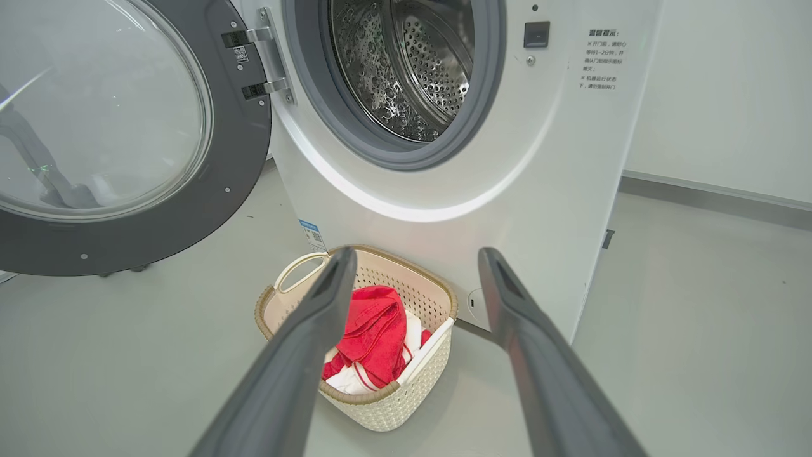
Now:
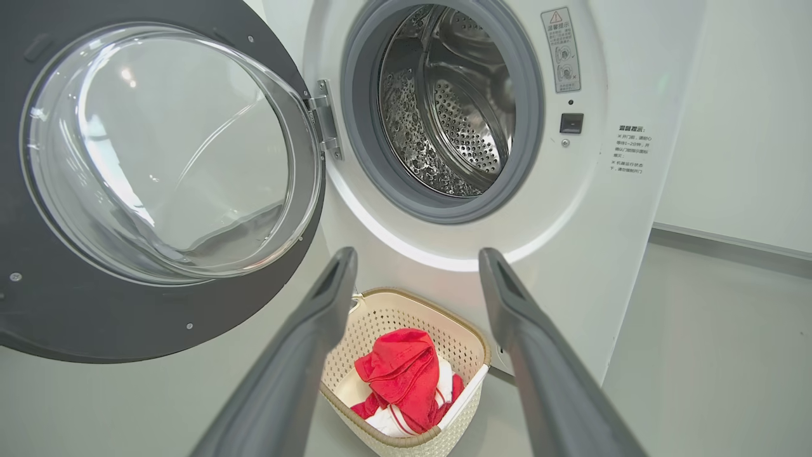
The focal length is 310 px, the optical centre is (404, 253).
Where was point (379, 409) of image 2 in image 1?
[344, 367]
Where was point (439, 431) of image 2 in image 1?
[398, 387]
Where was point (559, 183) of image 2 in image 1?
[525, 112]
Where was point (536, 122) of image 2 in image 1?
[498, 37]
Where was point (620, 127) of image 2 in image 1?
[590, 32]
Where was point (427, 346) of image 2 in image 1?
[393, 302]
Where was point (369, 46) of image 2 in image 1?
out of view
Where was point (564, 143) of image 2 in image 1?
[529, 61]
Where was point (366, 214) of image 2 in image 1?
[325, 165]
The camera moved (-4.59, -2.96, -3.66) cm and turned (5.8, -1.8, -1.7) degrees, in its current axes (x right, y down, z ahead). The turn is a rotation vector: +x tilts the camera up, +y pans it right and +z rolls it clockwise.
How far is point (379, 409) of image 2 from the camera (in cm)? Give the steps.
Same point in image 1: (344, 367)
Lens distortion: small
Without the rotation = (344, 367) rotated by (-5.8, 1.8, 1.7) degrees = (348, 402)
Disparity in x = 348 − 379 = -31 px
Pixels from centre = 348 − 404 = -56 px
Depth = (focal length × move right − pixels from centre × move ahead) ÷ disparity = (310 × (-4.59) − (-56) × (-3.66)) ÷ (-31) = (-1422.9 − 204.96) ÷ (-31) = -1627.86 ÷ (-31) = 52.5 cm
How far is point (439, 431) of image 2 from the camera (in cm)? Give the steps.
Same point in image 1: (398, 387)
Lens distortion: small
Without the rotation = (398, 387) rotated by (-5.8, 1.8, 1.7) degrees = (403, 426)
Disparity in x = 403 − 439 = -36 px
Pixels from centre = 403 − 404 = -1 px
Depth = (focal length × move right − pixels from centre × move ahead) ÷ disparity = (310 × (-4.59) − (-1) × (-3.66)) ÷ (-36) = (-1422.9 − 3.66) ÷ (-36) = -1426.56 ÷ (-36) = 39.6 cm
